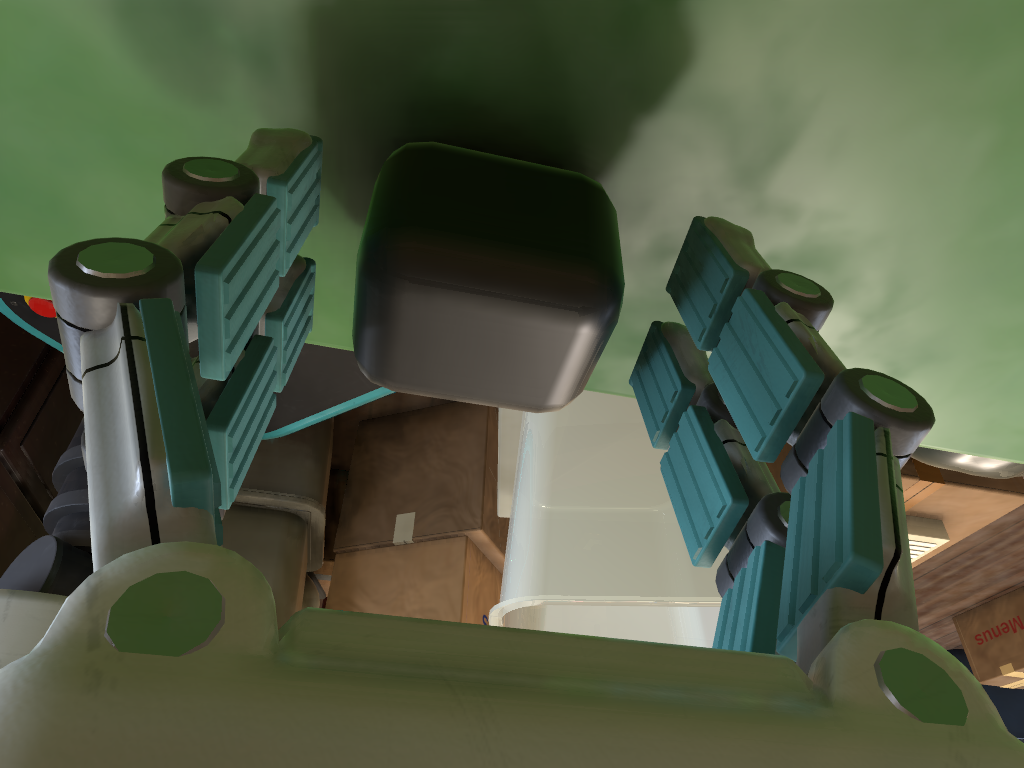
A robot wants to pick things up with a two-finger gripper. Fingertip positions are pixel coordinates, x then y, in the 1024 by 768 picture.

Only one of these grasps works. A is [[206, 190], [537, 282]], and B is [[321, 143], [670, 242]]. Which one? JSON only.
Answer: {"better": "B", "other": "finger_hits_object"}

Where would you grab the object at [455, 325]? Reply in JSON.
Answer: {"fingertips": [[321, 278], [667, 238]]}

